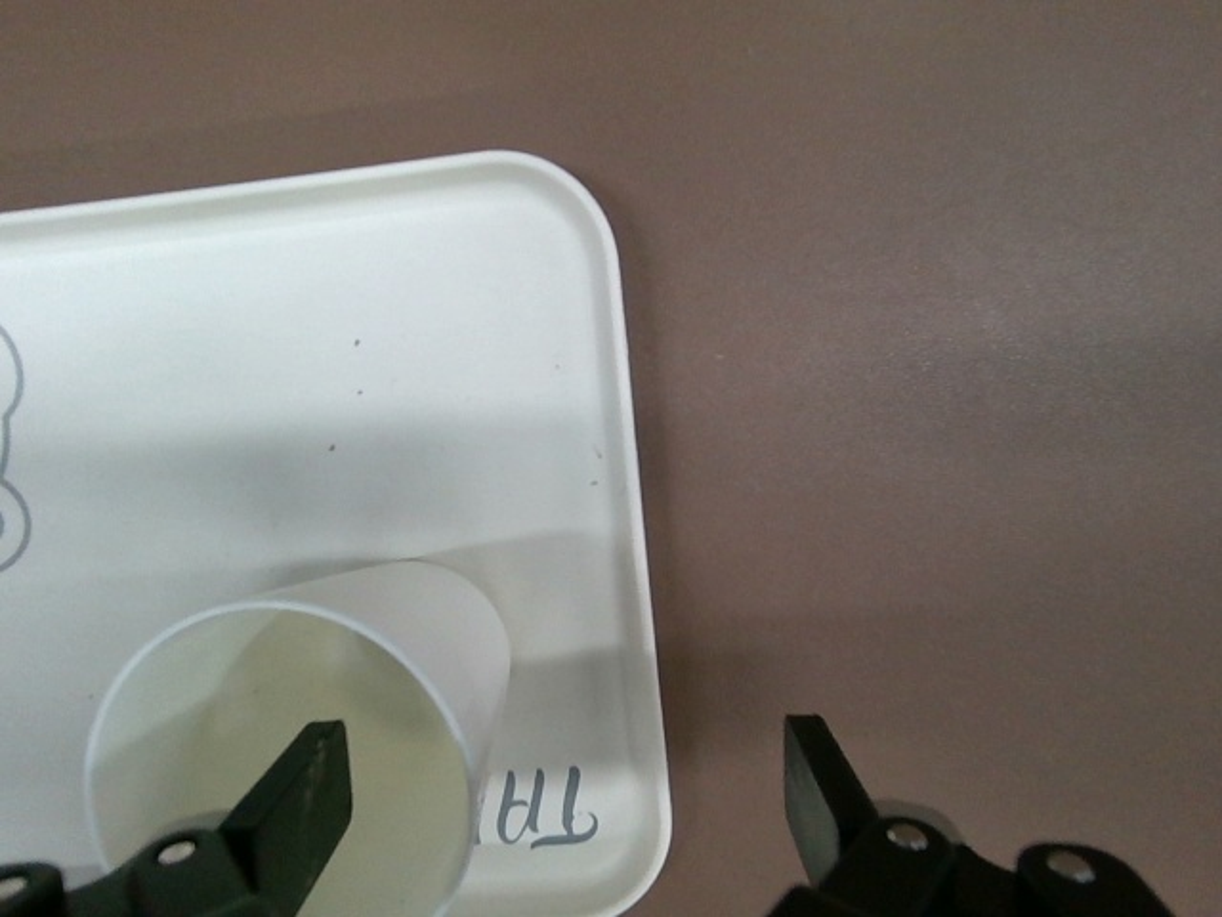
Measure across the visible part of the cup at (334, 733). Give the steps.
Physical size ≈ 7.4 cm
Edge pixels: (111, 687), (485, 764)
Apparent size = √((485 - 111)² + (764 - 687)²) = 382 px
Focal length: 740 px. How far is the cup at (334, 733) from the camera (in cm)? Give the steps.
Distance from the camera = focal length · physical size / apparent size = 740 · 7.4 / 382 = 14.3 cm
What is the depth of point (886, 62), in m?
0.203
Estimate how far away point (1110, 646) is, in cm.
21.2
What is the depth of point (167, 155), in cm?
21.6
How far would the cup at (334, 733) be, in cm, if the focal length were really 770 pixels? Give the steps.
Distance from the camera = focal length · physical size / apparent size = 770 · 7.4 / 382 = 14.9 cm
